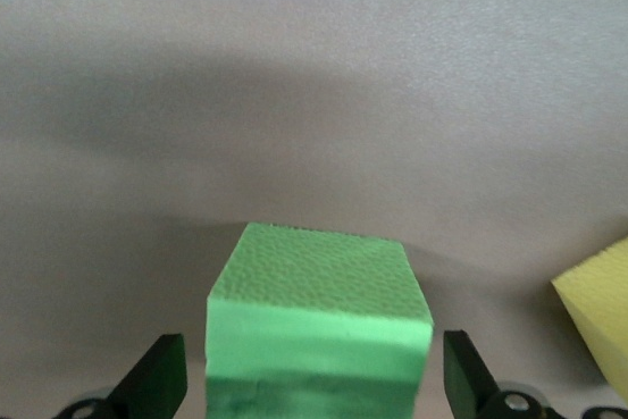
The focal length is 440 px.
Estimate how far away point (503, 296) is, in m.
0.181
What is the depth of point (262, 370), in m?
0.118
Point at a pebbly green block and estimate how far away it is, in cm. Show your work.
Pixel: (320, 328)
Opposite edges: (207, 335), (431, 338)
Apparent span = √((431 − 207)² + (338 − 335)²) = 224 px
Real span ≈ 5.9 cm
Distance from the camera = focal length × real span / apparent span = 440 × 5.9 / 224 = 11.6 cm
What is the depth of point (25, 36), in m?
0.151
